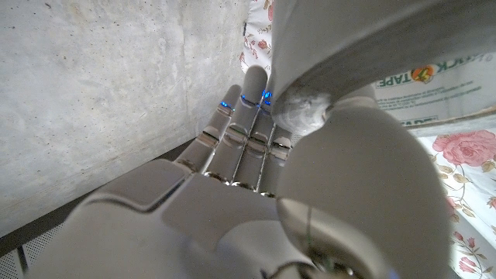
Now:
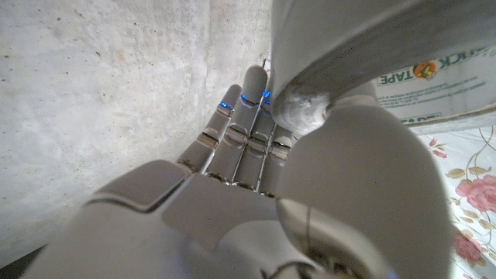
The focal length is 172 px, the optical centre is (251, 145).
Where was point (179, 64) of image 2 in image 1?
[150, 26]
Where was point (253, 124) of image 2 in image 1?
moved
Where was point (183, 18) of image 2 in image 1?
out of view
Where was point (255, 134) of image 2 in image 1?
moved
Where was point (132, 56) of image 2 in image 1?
[91, 13]
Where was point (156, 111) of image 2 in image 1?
[131, 82]
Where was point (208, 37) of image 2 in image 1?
out of view
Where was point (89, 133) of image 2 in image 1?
[55, 103]
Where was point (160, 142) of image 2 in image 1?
[139, 117]
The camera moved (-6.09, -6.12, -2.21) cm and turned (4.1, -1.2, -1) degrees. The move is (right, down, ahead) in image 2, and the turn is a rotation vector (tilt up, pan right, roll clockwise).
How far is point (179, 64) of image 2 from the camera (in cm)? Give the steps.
In image 1: (150, 26)
Lens distortion: small, but non-square pixels can throw off triangulation
Depth by eye ≈ 67.2 cm
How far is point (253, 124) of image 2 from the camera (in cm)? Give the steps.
In image 1: it moved, so can't triangulate
Depth by eye ≈ 12.4 cm
